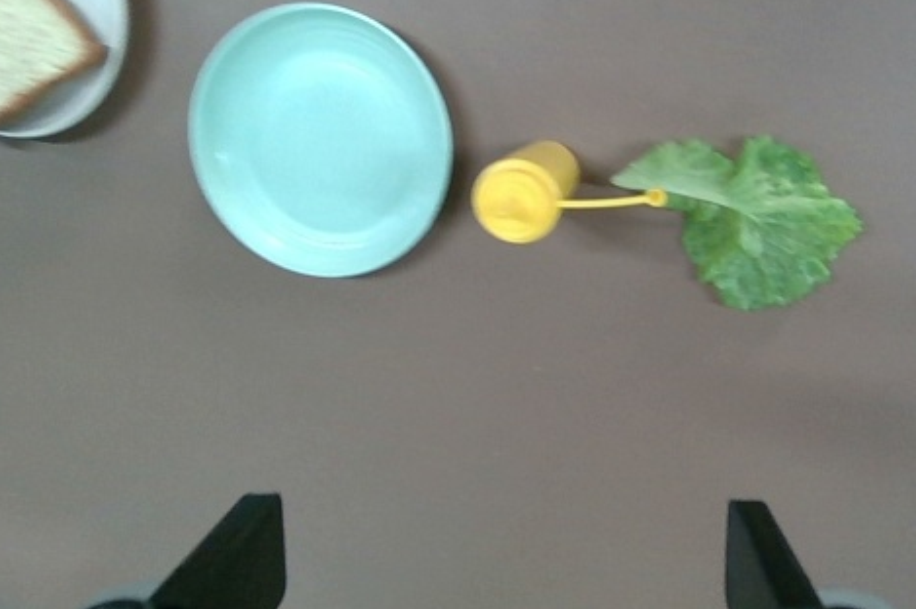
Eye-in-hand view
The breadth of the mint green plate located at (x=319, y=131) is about 20.2 centimeters.
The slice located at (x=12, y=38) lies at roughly 55.9 centimeters from the camera.
